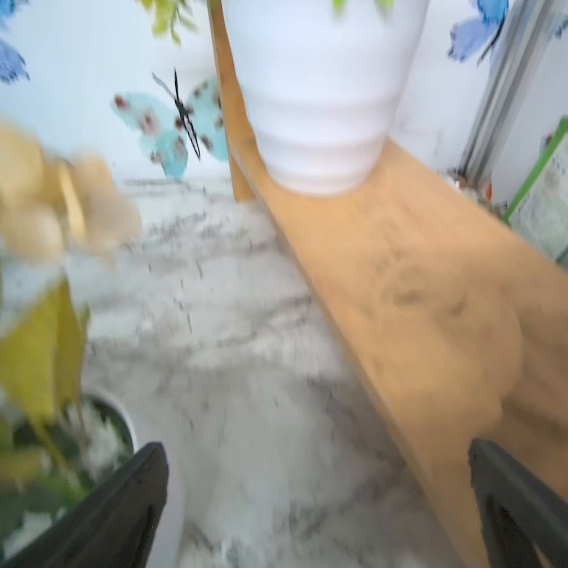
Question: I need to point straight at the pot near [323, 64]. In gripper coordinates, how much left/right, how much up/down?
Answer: Move the gripper 0.5 cm to the right and 10.9 cm up.

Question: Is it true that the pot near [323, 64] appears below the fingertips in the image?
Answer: No.

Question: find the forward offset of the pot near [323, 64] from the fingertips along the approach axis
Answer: It's 14.0 cm.

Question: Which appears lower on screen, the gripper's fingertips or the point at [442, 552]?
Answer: The point at [442, 552] is lower in the picture.

